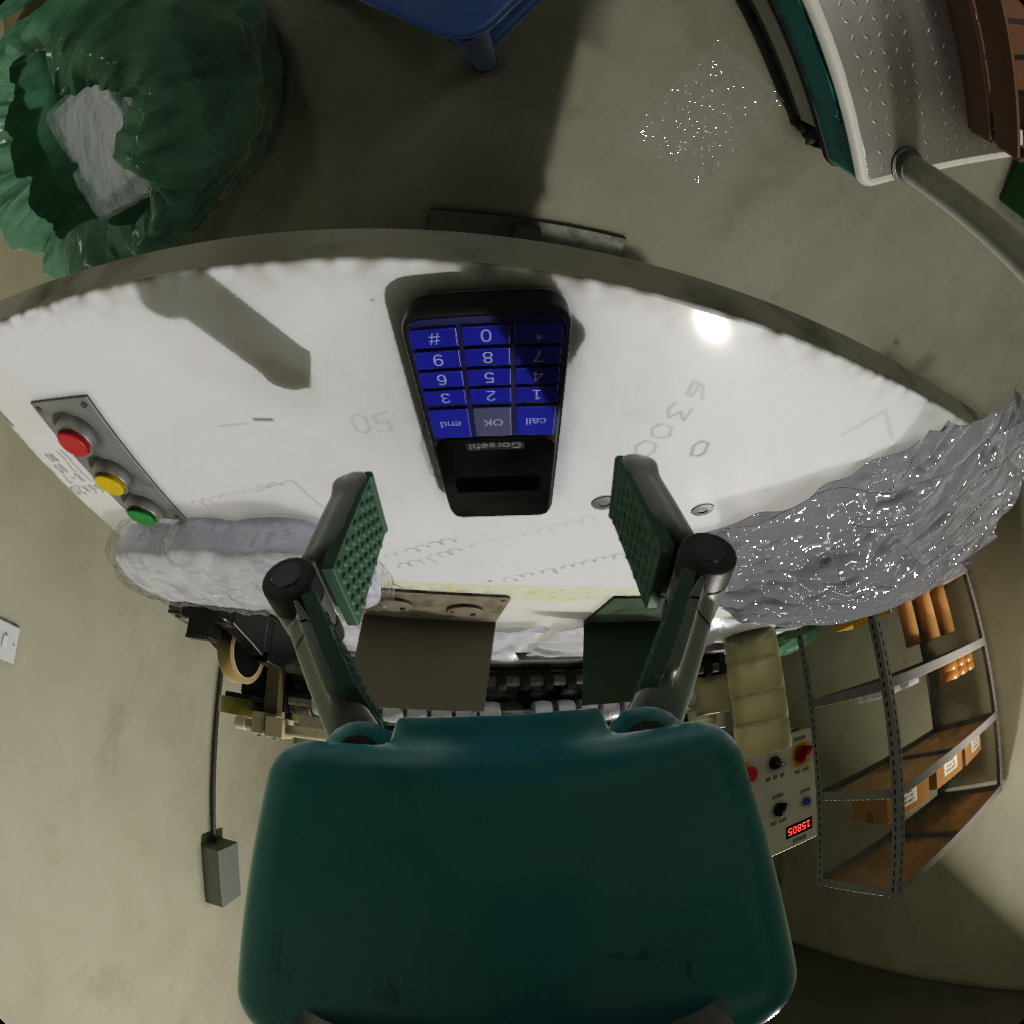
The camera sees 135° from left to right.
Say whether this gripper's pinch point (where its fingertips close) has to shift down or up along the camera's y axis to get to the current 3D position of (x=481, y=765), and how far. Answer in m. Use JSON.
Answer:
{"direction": "down", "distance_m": 0.035}

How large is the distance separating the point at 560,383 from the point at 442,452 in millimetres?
55

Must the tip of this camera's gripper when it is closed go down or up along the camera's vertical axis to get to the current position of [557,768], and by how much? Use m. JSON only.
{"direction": "down", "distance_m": 0.035}

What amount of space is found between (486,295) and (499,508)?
11.0 centimetres

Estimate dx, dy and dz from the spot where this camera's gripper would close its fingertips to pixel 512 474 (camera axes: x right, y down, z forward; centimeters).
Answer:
(0.5, -1.4, 4.3)

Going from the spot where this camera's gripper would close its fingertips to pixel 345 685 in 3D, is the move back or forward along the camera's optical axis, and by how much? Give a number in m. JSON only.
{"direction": "back", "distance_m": 0.063}

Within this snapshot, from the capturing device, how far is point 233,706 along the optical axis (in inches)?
19.51

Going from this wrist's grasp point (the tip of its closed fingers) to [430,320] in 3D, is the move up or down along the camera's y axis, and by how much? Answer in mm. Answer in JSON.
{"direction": "up", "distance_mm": 51}

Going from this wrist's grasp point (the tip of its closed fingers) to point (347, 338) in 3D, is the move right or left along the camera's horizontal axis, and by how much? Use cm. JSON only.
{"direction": "left", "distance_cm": 4.8}

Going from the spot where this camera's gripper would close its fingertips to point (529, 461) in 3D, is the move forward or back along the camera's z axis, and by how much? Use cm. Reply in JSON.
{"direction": "forward", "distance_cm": 3.5}

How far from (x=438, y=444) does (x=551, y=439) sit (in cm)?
4.2

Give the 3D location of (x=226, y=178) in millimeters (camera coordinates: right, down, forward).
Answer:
(-438, -512, 422)

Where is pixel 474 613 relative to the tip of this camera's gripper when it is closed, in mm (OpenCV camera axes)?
(-28, 93, 244)

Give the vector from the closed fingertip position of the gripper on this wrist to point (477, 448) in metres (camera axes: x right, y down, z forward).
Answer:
(-0.008, -0.022, 0.026)

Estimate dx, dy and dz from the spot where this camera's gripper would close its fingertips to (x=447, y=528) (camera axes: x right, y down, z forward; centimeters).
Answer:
(-3.2, 1.1, 11.0)

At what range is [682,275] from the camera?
0.125 meters

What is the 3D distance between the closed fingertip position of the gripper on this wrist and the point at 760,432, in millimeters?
127

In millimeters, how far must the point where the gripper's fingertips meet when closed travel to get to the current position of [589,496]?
94

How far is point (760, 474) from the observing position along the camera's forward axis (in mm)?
202

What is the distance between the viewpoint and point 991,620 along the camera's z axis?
4.068 feet
